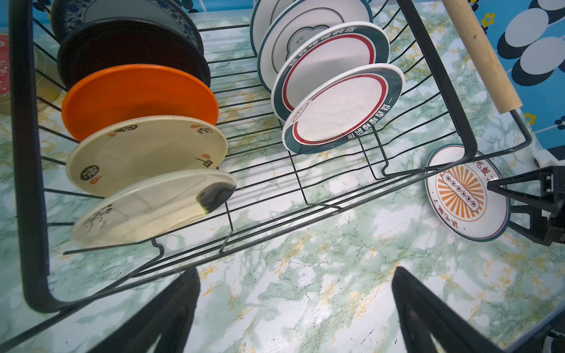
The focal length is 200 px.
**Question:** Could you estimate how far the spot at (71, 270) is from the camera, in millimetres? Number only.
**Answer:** 255

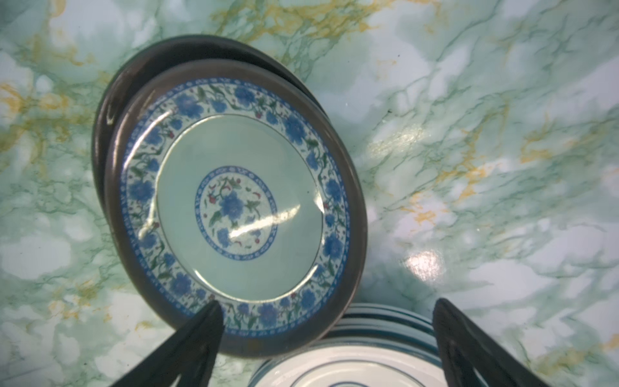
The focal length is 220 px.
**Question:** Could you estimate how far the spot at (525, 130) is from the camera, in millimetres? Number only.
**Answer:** 128

